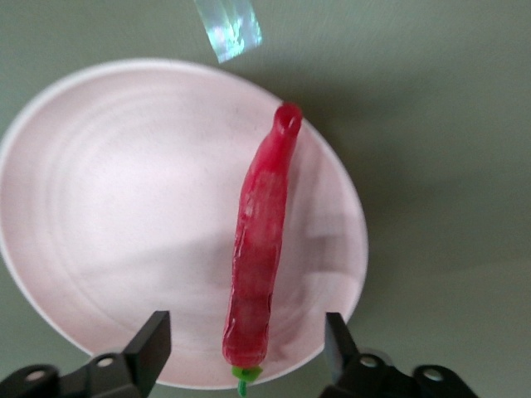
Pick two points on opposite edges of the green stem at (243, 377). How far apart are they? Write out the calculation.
Physical span ~ 1.5 cm
Edges: (231, 369), (251, 383)
Span in pixels = sqrt((251 - 231)**2 + (383 - 369)**2) = 24 px
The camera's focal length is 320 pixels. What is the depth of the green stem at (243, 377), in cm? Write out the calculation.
Depth = focal length * physical span / span in pixels = 320 * 1.5 / 24 = 20.0 cm
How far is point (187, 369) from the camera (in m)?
0.21
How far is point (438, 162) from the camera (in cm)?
16.7
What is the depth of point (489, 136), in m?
0.16
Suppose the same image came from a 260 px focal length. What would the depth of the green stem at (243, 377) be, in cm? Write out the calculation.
Depth = focal length * physical span / span in pixels = 260 * 1.5 / 24 = 16.2 cm
